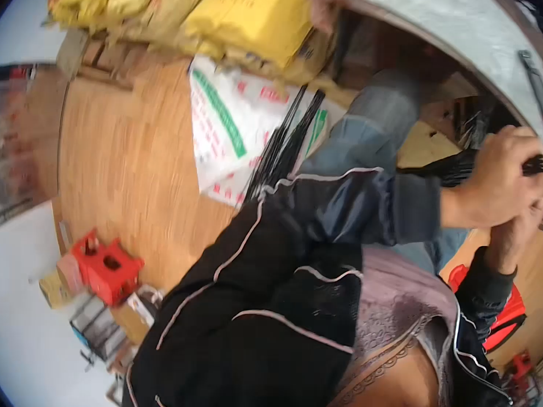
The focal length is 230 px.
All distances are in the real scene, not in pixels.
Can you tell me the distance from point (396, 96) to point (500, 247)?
311 mm

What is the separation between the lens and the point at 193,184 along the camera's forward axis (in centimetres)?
119.9

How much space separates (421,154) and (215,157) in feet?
3.262

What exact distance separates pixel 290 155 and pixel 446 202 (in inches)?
33.83

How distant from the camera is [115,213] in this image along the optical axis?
1.498 metres

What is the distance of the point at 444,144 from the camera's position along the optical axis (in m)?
0.825

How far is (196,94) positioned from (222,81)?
0.166 m

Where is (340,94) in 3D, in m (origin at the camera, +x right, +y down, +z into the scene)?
(0.287, -0.473, 0.861)

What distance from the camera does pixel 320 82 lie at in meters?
0.877

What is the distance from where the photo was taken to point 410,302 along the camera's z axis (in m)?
0.174

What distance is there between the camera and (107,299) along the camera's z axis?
1.279 m

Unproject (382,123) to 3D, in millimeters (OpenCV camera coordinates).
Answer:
(192, -142, 345)

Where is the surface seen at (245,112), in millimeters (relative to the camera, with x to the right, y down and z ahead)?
(-126, -419, 982)

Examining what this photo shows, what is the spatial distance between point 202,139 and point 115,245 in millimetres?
1291

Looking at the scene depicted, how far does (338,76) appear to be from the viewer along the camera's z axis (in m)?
0.851

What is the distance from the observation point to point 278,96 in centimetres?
92.9

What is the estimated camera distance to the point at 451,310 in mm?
169
